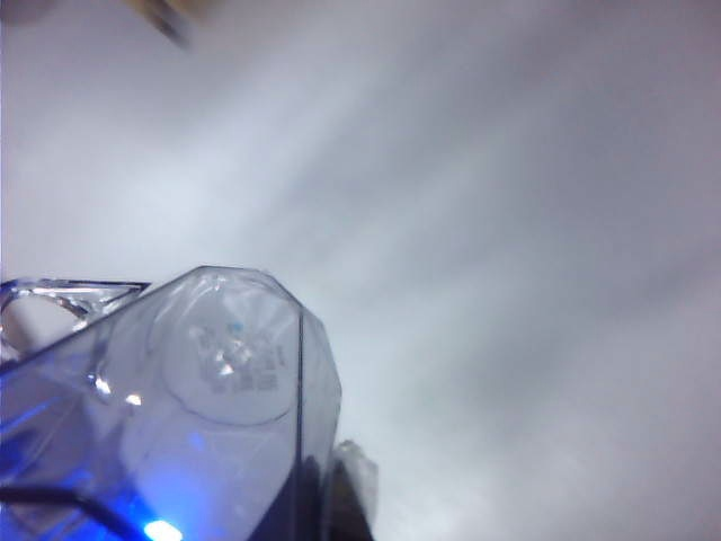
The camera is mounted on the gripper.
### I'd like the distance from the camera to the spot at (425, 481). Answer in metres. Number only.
0.23

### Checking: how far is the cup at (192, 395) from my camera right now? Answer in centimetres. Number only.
16

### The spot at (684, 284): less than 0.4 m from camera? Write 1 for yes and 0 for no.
1

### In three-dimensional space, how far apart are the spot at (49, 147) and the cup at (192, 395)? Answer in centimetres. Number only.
22

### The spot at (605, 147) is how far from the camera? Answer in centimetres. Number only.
21

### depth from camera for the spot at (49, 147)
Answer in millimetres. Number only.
299

